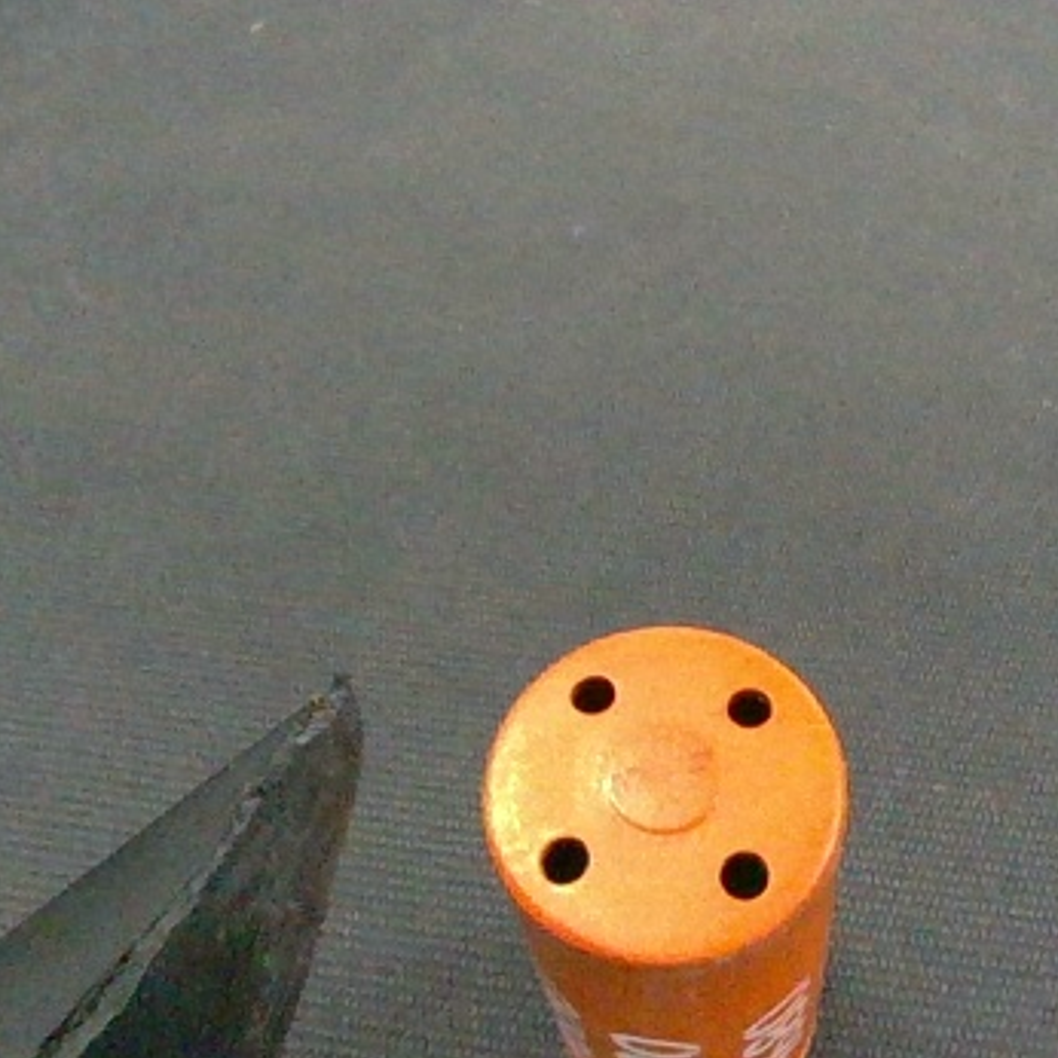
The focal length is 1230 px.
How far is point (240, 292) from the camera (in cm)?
34.8
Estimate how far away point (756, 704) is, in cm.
16.1
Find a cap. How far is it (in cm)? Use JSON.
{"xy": [662, 851], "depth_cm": 14.5}
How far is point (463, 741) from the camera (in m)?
0.244
